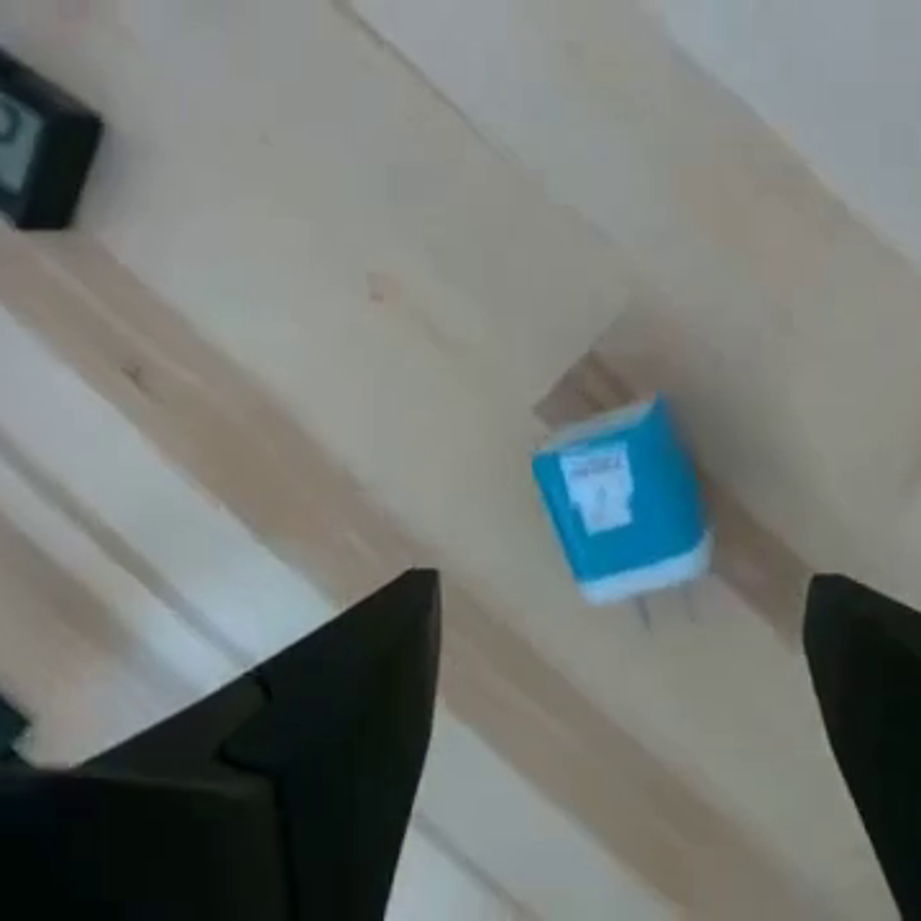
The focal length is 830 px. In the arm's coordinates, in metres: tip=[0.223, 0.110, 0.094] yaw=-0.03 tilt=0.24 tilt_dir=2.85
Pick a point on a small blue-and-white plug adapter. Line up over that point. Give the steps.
Small blue-and-white plug adapter: at (617, 500)
Going straight down, the gripper lands at: (685, 439)
Offset right in the image ≈ -0.013 m
Offset up in the image ≈ -0.011 m
Image right, in the arm's axes = (cos(yaw), sin(yaw)) = (cos(-0.03), sin(-0.03)) = (1.000, -0.030)
Image up, in the arm's axes = (-sin(yaw), cos(yaw)) = (0.030, 1.000)
Move = offset right · image right + offset up · image up = -0.013 · (1.000, -0.030) + (-0.011) · (0.030, 1.000) = (-0.013, -0.011) m
New position = tip + move = (0.223, 0.110) + (-0.013, -0.011) = (0.210, 0.099) m
Distance to move = √((-0.013)² + (-0.011)²) = 0.017 m
Lined up already (within 0.02 m)? 0.017 < 0.02, so yes
